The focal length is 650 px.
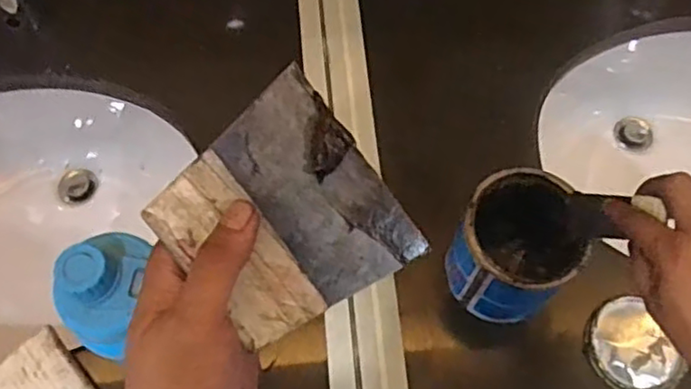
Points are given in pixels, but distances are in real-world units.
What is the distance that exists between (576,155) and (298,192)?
0.694 meters

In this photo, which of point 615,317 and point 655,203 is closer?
point 655,203

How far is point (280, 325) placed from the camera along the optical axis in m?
0.305

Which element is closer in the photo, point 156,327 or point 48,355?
point 156,327

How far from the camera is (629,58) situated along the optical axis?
3.047 feet

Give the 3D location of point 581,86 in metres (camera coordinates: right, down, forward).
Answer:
(0.340, -0.156, 0.937)

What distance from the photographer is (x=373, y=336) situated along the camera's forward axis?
25.16 inches

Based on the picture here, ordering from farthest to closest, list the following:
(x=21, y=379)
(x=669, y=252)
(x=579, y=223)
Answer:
(x=21, y=379), (x=579, y=223), (x=669, y=252)

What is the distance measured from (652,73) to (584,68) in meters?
0.097

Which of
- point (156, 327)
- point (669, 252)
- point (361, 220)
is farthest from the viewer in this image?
point (669, 252)

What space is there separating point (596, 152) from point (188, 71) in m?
0.597

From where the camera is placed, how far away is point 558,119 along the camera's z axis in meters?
0.923

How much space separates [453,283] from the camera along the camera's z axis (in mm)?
642

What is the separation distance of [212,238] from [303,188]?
0.163 feet

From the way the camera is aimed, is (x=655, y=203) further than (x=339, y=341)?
No

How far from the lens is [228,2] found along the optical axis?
0.902 m

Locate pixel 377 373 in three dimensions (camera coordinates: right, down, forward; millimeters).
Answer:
(31, 172, 625)

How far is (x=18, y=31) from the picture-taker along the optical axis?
0.807 meters

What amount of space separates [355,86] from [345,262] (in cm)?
46.5

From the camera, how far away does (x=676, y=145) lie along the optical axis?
3.091 ft

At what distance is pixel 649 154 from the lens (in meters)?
0.944

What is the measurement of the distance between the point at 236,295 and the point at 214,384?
0.044 m

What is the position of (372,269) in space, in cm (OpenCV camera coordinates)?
(1.3, 3.7, 31.9)
